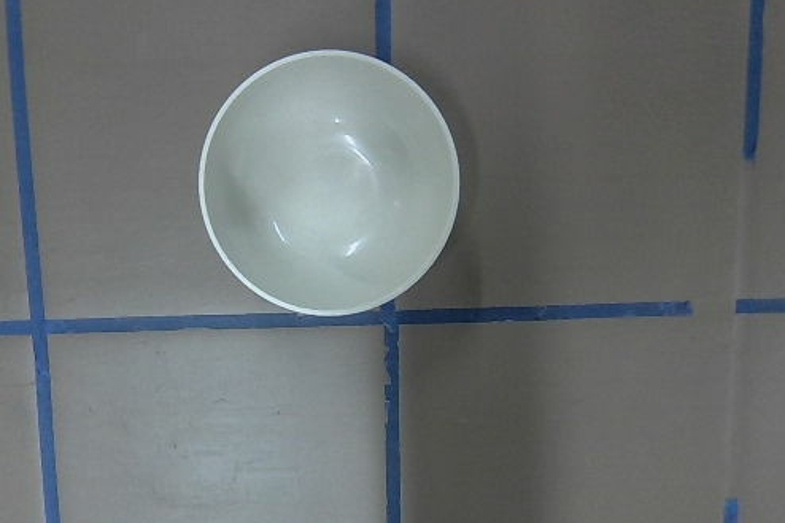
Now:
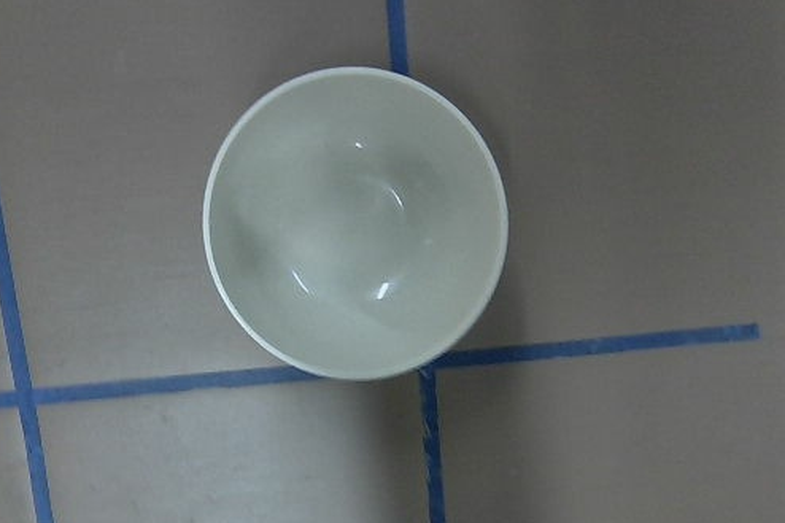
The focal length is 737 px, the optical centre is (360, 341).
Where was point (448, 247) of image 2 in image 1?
[413, 213]
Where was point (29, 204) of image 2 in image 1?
[54, 157]
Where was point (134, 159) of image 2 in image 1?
[146, 123]
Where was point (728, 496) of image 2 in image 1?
[656, 457]
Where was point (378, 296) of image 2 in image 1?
[349, 252]
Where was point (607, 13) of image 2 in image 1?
[564, 20]
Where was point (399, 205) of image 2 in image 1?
[374, 177]
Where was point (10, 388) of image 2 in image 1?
[26, 318]
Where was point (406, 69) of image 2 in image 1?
[387, 59]
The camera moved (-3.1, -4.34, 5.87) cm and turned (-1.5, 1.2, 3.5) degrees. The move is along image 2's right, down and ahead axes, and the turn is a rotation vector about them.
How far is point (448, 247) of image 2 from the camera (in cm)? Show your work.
Match in image 1: (413, 213)
Lens distortion: small
With the camera's turn undone = (413, 213) rotated by (1.5, -1.2, -3.5) degrees = (389, 191)
Disparity in x = 389 - 448 = -59 px
Pixels from centre = 389 - 360 = 29 px
Depth = (focal length × move right - pixels from centre × move ahead) / disparity = (737 × (-3.1) - 29 × 5.87) / (-59) = (-2284.7 - 170.23) / (-59) = -2454.93 / (-59) = 41.6 cm
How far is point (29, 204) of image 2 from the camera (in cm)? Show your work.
Match in image 1: (54, 157)
Lens distortion: small
With the camera's turn undone = (54, 157) rotated by (1.5, -1.2, -3.5) degrees = (22, 154)
Disparity in y = 154 - 204 = -50 px
Pixels from centre = 154 - 341 = -187 px
Depth = (focal length × move down - pixels from centre × move ahead) / disparity = (737 × (-4.34) - (-187) × 5.87) / (-50) = (-3198.58 - (-1097.69)) / (-50) = -2100.89 / (-50) = 42.0 cm
